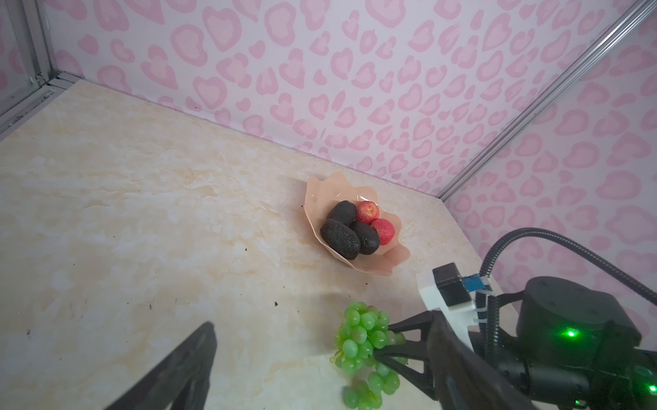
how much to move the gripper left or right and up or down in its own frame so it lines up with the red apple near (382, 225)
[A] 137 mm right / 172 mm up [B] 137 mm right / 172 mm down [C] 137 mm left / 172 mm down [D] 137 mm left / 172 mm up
[B] 137 mm right / 172 mm down
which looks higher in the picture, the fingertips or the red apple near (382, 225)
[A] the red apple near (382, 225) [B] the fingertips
[A] the red apple near (382, 225)
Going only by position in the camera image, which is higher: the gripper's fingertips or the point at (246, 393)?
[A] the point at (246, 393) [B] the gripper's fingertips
[B] the gripper's fingertips
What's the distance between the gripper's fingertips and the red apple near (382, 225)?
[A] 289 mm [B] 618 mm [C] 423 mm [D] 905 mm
[C] 423 mm
